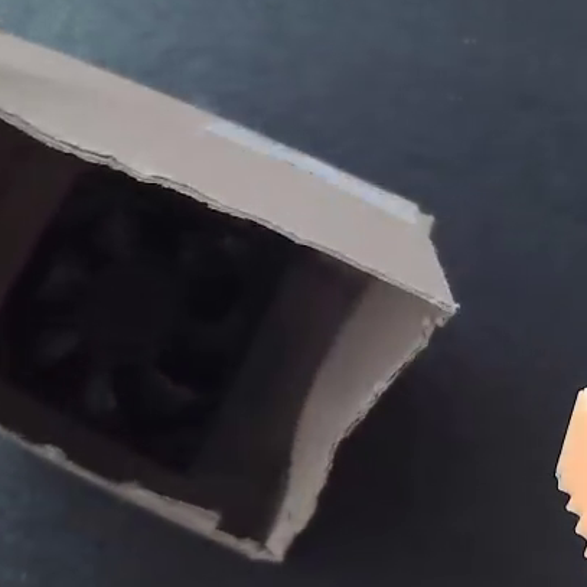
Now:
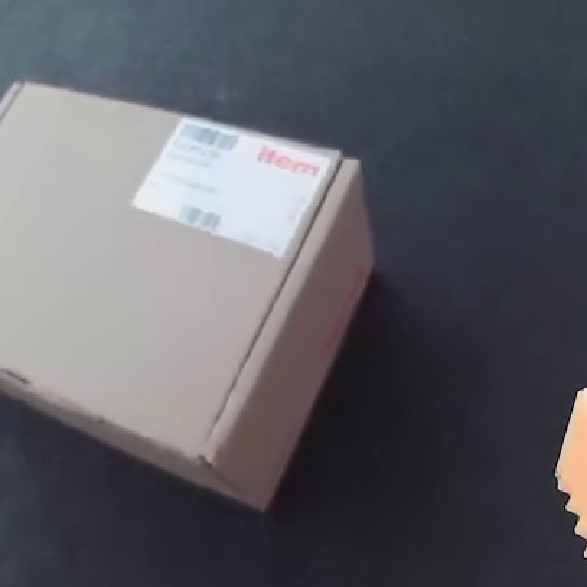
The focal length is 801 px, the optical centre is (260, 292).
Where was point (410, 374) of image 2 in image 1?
[417, 412]
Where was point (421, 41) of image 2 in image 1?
[425, 39]
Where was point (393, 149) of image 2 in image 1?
[396, 159]
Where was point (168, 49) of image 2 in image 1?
[147, 44]
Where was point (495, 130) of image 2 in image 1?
[507, 140]
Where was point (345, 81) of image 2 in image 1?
[342, 82]
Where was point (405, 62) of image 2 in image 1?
[409, 63]
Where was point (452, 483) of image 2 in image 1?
[463, 533]
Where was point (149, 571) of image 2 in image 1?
out of view
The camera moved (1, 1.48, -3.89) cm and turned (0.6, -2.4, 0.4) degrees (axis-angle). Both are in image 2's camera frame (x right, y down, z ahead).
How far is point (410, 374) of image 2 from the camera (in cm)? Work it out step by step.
In image 1: (417, 412)
Lens distortion: small
Corrected for the turn = (417, 412) rotated by (-0.6, 2.4, -0.4) degrees = (453, 421)
Parallax in y = 421 - 374 = 47 px
Pixels from centre = 421 - 292 = 129 px
Depth = (focal length × move down - pixels from centre × move ahead) / parallax = (801 × 1.48 - 129 × (-3.89)) / 47 = (1185.48 - (-501.81)) / 47 = 1687.29 / 47 = 35.9 cm
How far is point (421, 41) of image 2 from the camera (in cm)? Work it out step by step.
In image 1: (425, 39)
Lens distortion: too large to triangulate
Depth ≈ 43.7 cm
